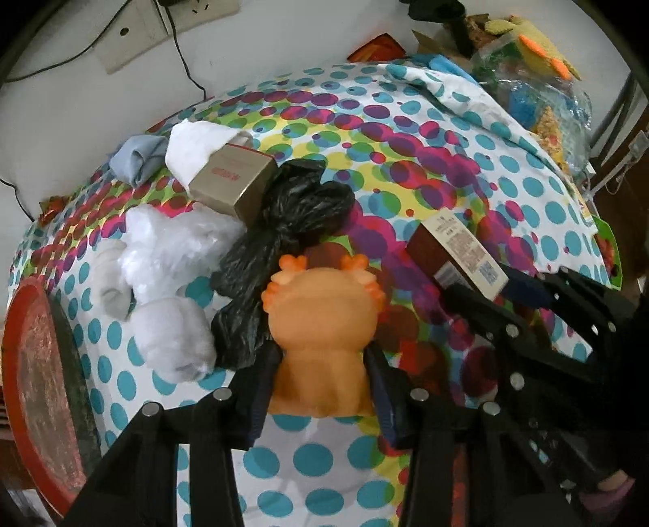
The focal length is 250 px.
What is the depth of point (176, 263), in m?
0.12
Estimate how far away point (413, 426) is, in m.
0.07
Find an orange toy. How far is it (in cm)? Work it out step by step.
Pixel: (323, 311)
Edge pixels: (272, 336), (373, 336)
Apparent span = 373 - 272 = 101 px
Actual span ~ 4.5 cm
Depth = focal length * actual span / apparent span = 250 * 4.5 / 101 = 11.1 cm
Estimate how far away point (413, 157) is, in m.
0.19
